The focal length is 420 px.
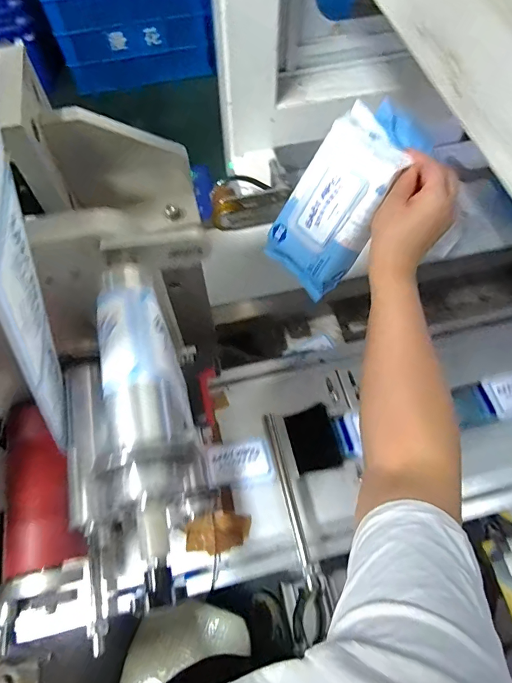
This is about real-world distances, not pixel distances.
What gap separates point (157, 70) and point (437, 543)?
2.724 meters

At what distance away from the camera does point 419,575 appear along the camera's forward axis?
25.2 centimetres

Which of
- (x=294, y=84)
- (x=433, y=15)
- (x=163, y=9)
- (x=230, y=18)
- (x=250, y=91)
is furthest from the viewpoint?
(x=163, y=9)

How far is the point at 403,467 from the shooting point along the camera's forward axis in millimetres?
359

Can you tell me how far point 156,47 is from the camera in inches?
88.83

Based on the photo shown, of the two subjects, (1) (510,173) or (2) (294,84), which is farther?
(2) (294,84)

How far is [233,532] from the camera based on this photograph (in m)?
0.502

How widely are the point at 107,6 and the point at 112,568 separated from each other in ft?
8.348

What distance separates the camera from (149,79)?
7.789 ft

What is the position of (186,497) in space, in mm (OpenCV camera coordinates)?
(-54, 120, 328)

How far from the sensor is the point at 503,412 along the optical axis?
0.563 meters

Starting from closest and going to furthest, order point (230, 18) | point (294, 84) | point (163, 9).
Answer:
point (230, 18)
point (294, 84)
point (163, 9)

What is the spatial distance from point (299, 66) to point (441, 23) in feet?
2.720

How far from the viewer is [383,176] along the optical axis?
42.2cm

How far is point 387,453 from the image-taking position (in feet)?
1.208

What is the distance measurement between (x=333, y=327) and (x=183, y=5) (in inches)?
87.59

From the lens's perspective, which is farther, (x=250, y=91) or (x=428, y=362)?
(x=250, y=91)

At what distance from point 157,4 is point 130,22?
0.542 ft

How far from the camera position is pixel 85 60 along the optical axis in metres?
2.220

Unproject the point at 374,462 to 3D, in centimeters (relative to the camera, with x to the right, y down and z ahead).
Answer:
(10.4, 10.6, 37.1)

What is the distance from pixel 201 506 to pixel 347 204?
325 mm

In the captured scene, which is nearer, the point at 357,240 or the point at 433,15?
the point at 433,15

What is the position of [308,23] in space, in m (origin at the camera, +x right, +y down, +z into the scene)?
(0.103, -0.617, 0.825)
